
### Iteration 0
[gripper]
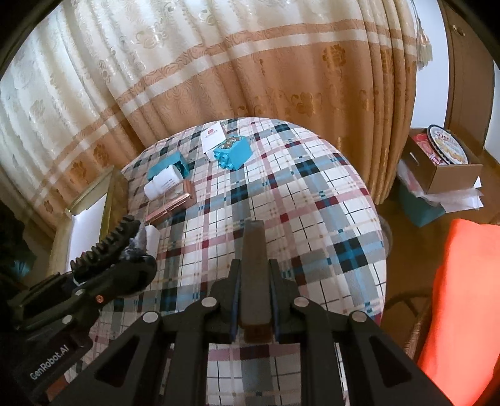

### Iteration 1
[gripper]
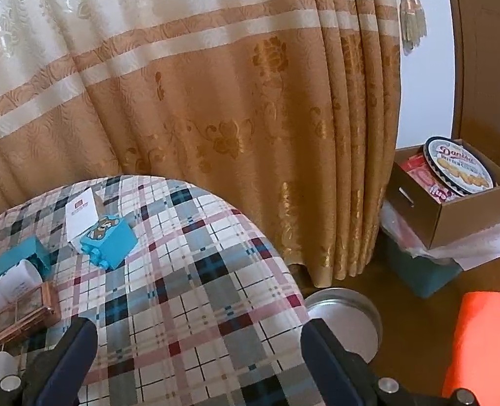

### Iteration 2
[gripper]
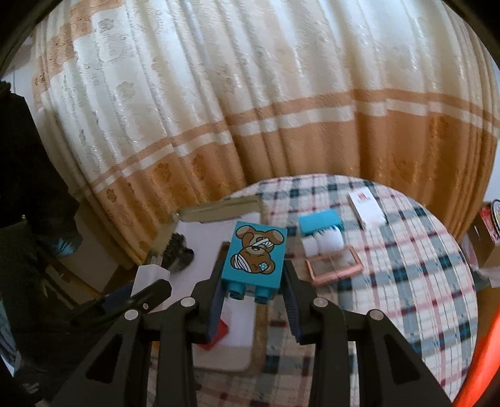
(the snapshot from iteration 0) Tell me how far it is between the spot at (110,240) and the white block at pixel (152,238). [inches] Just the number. 3.5
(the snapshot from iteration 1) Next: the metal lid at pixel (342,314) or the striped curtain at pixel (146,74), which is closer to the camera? striped curtain
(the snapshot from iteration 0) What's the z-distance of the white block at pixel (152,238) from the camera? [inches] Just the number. 7.8
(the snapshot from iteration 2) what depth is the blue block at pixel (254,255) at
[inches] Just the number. 4.1
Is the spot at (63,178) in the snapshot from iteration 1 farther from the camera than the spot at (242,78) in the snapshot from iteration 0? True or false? True.
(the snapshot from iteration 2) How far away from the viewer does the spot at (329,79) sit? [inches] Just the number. 12.0
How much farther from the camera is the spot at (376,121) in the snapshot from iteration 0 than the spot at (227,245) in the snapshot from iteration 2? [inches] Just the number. 5.6
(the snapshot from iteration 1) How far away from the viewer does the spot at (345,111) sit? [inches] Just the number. 21.9
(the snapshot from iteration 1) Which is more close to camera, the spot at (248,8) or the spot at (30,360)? spot at (30,360)
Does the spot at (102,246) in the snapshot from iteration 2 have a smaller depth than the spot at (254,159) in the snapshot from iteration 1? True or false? False.
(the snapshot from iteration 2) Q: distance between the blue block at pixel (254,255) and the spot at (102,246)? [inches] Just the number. 58.6
